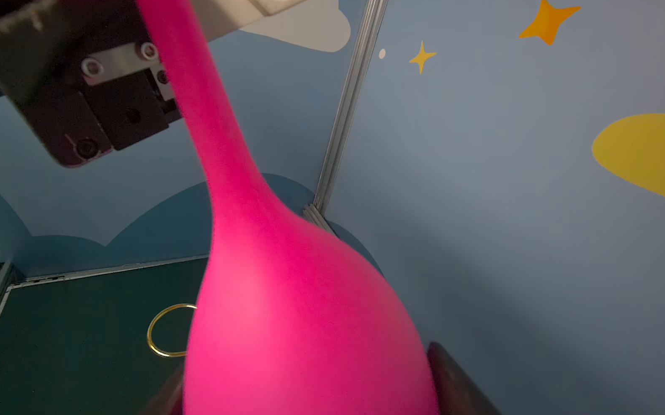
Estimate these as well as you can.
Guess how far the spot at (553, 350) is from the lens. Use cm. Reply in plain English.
From the lens, the spot at (553, 350) is about 43.4 cm away.

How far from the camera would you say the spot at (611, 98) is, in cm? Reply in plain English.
The spot at (611, 98) appears at a camera distance of 35.9 cm.

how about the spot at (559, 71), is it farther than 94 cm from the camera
No

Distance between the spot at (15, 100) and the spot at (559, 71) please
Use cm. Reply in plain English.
The 3D distance between the spot at (15, 100) and the spot at (559, 71) comes to 52.8 cm.

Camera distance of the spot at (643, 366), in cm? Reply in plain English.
The camera sees the spot at (643, 366) at a depth of 36.4 cm.

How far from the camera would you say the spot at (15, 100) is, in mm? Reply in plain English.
The distance from the camera to the spot at (15, 100) is 87 mm.

